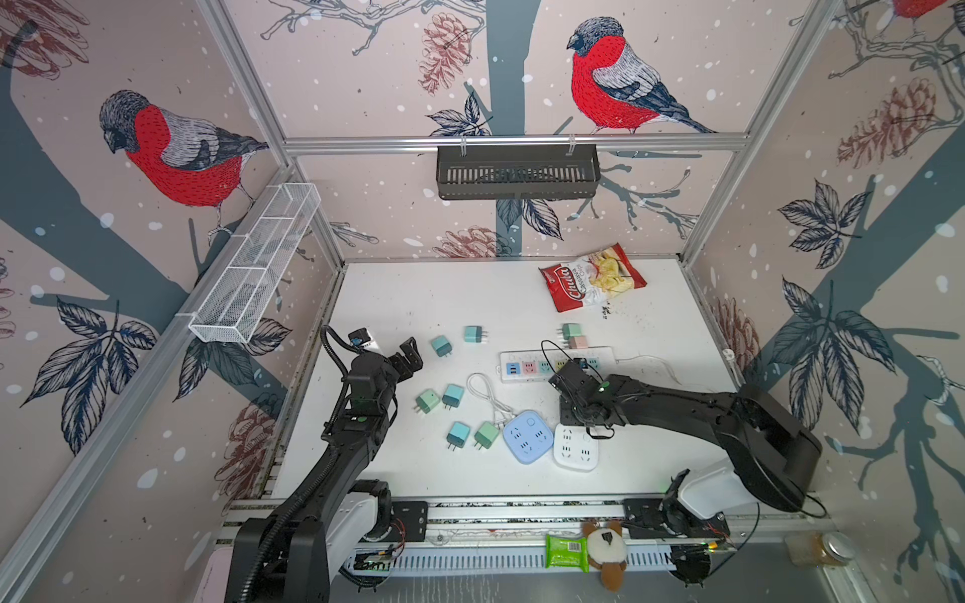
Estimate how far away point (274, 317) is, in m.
0.96
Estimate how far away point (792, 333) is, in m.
0.81
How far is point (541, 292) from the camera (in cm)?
114.3
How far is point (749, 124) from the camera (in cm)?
91.5
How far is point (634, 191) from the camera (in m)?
1.09
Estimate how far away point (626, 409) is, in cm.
59.5
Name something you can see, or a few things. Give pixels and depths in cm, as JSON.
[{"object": "brown plush toy", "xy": [606, 546], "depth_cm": 69.2}, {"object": "red cassava chips bag", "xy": [584, 280], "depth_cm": 112.2}, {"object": "green wet wipes pack", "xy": [558, 551], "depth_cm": 70.4}, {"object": "black hanging wire basket", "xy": [464, 173], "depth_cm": 95.6}, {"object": "white wire mesh shelf", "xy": [229, 313], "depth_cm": 71.0}]
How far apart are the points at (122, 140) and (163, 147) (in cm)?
6.6
